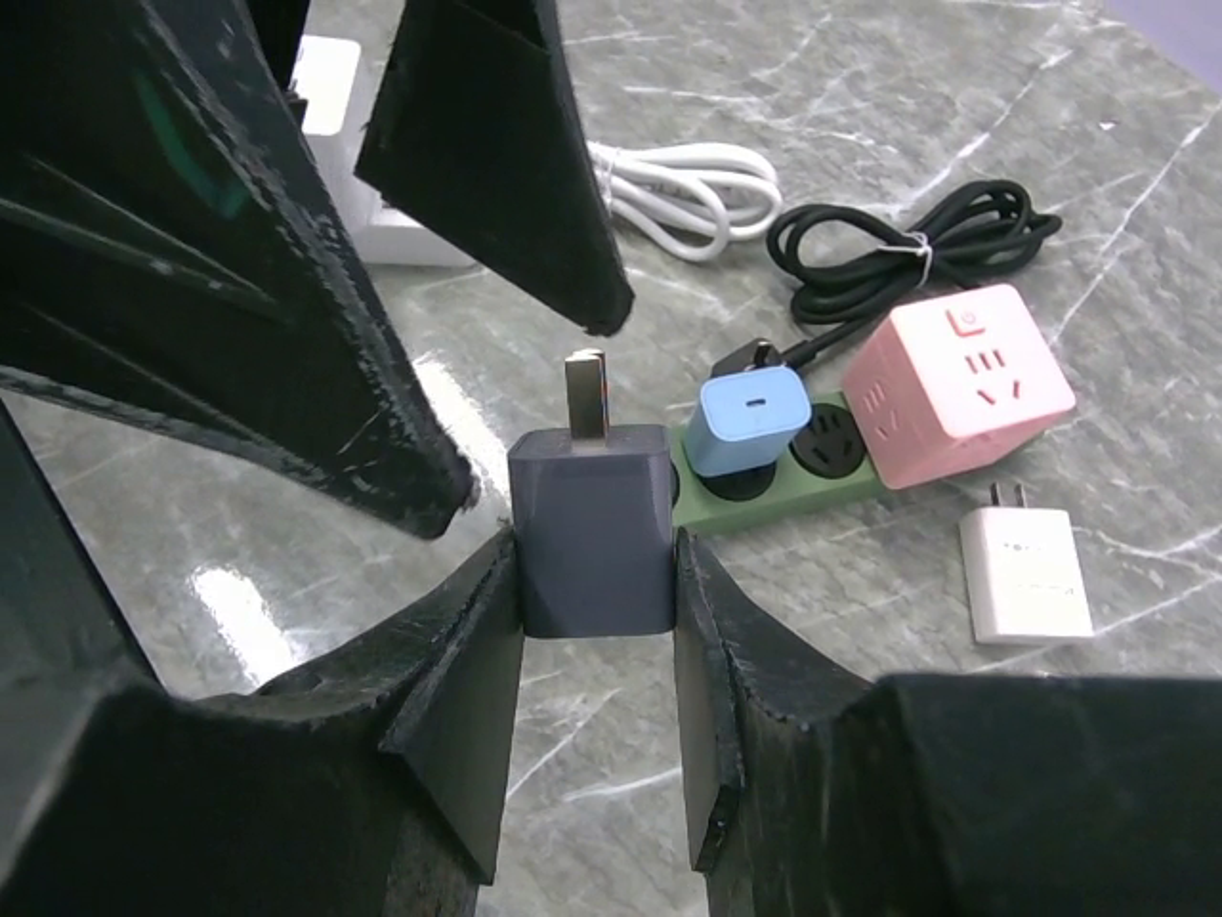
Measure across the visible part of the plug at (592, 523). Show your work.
Physical size ≈ 5.0 cm
Opposite edges: (585, 350), (598, 634)
Size in the image = sqrt((598 - 585)^2 + (634 - 350)^2) = 284 px
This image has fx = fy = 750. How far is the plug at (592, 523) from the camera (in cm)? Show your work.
Distance from the camera = focal length * physical size / size in the image = 750 * 5.0 / 284 = 13.2 cm
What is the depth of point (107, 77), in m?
0.081
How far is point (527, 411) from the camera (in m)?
0.365
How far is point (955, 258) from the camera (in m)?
0.398
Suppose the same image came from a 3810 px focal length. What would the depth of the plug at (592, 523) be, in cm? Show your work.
Distance from the camera = focal length * physical size / size in the image = 3810 * 5.0 / 284 = 67.1 cm
